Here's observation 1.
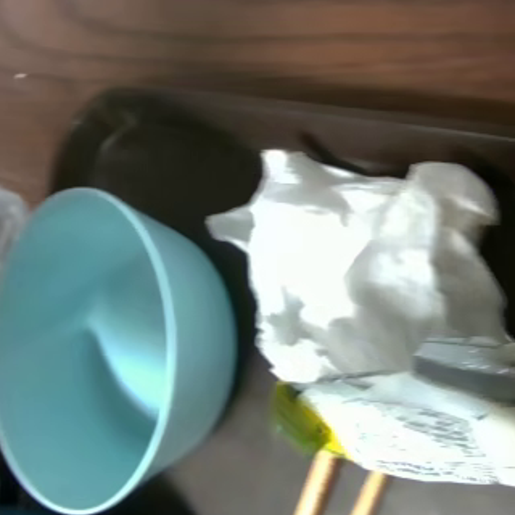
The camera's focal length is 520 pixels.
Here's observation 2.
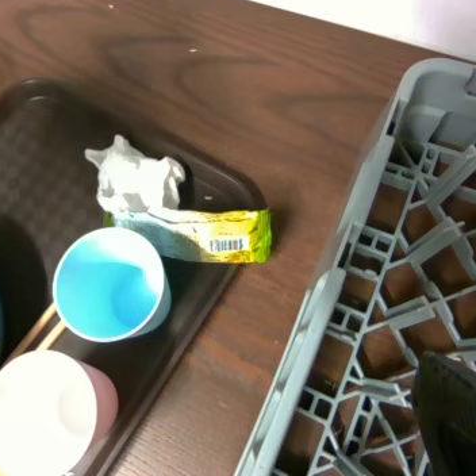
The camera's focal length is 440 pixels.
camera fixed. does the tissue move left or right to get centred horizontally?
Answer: Right.
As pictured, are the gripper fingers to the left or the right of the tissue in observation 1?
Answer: Left.
